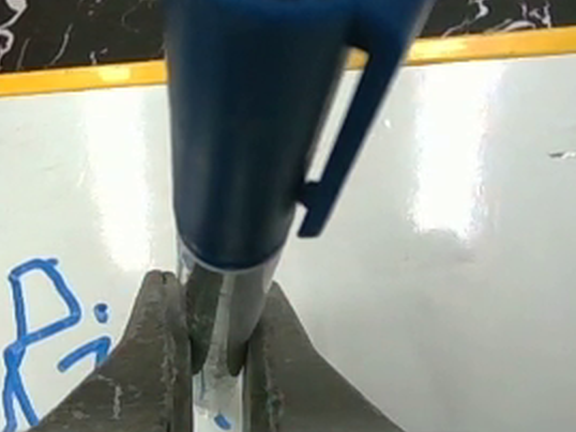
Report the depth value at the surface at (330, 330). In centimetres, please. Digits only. 18.3
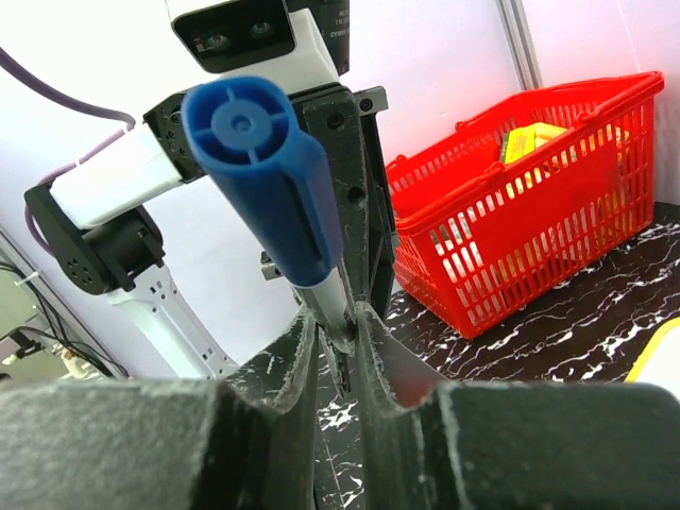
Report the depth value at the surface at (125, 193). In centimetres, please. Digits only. 35.8
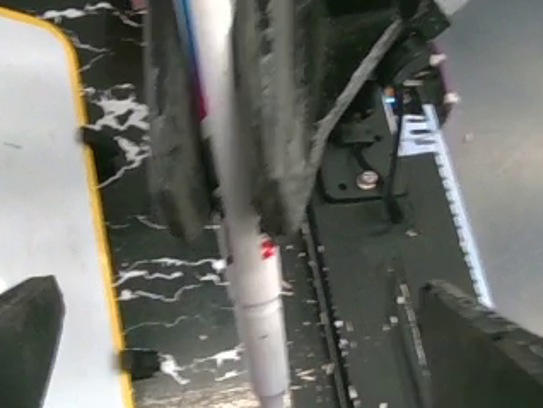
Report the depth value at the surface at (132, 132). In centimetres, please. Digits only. 50.1
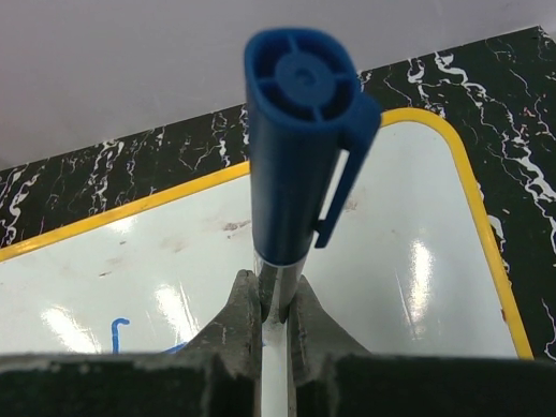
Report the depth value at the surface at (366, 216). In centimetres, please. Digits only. 18.1
